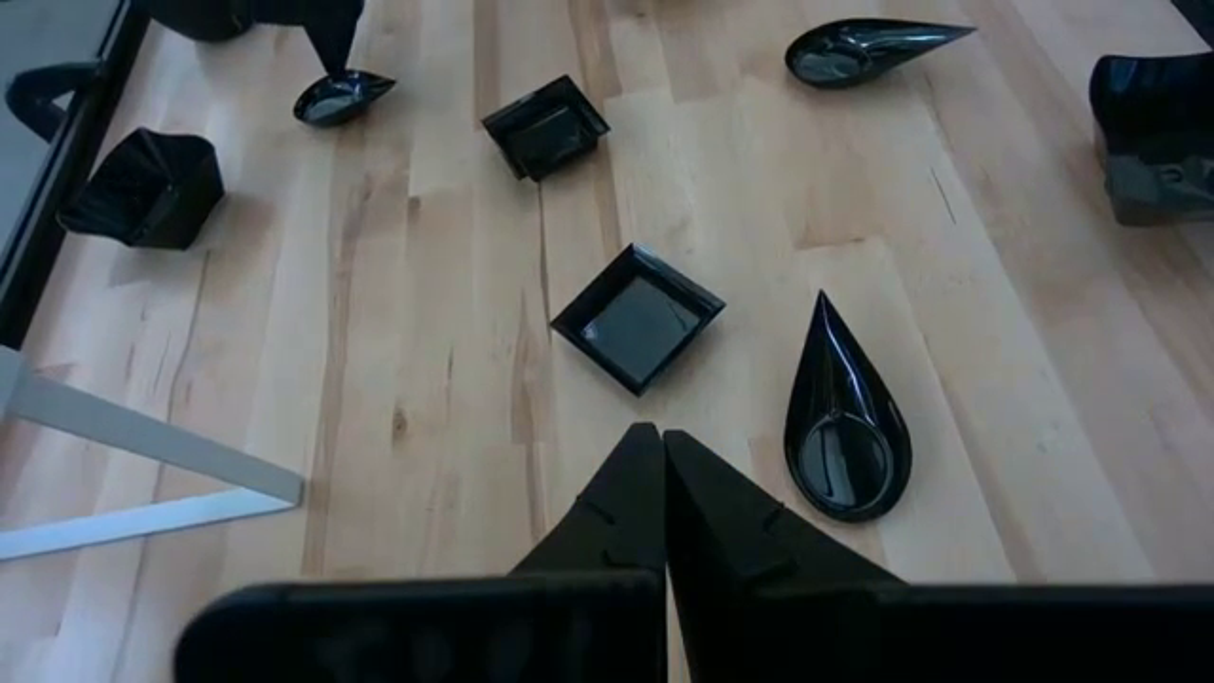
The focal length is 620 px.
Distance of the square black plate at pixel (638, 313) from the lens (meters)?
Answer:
0.307
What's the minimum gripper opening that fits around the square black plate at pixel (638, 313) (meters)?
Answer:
0.062
